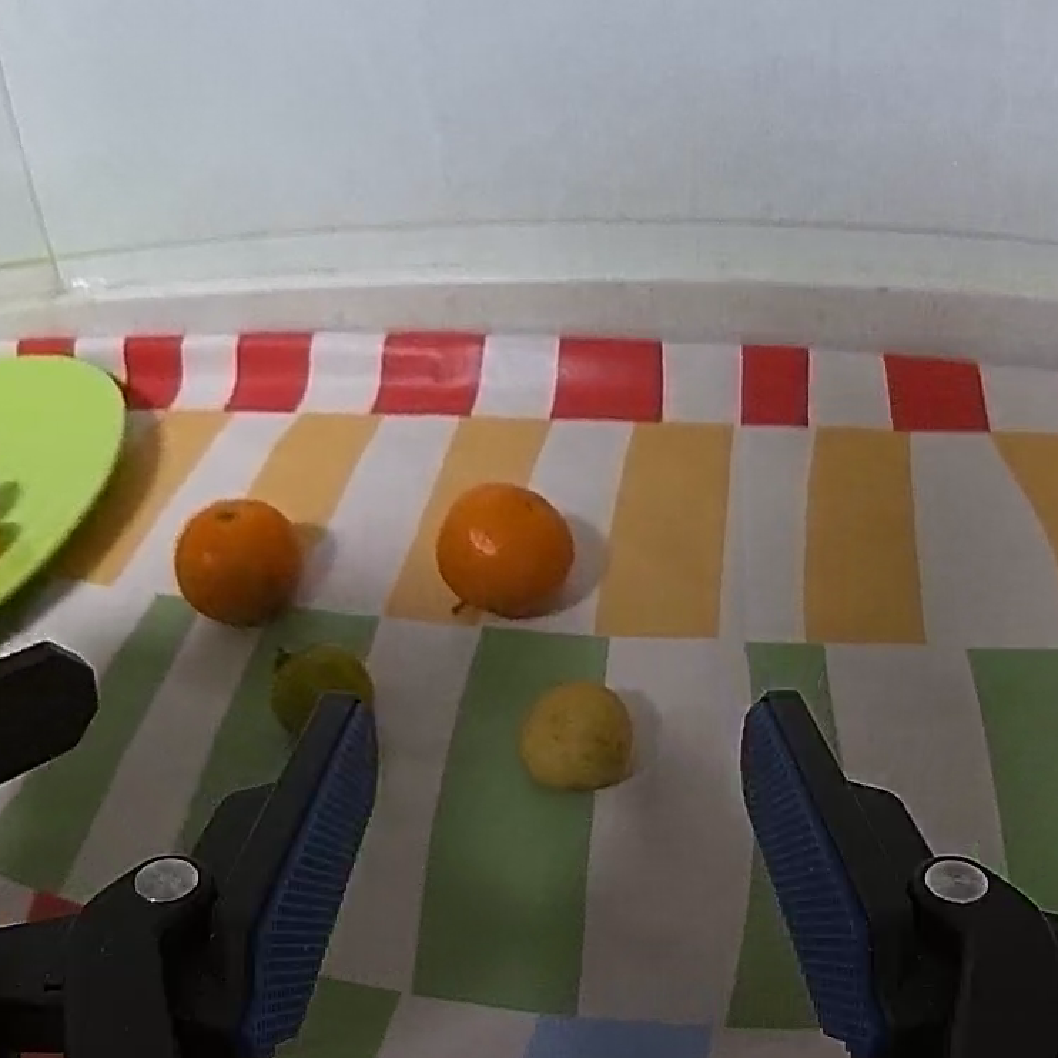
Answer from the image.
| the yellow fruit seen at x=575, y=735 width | 2.8 centimetres |
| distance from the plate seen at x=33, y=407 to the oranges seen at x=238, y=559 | 19.1 centimetres |
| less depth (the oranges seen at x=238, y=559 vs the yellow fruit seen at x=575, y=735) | the yellow fruit |
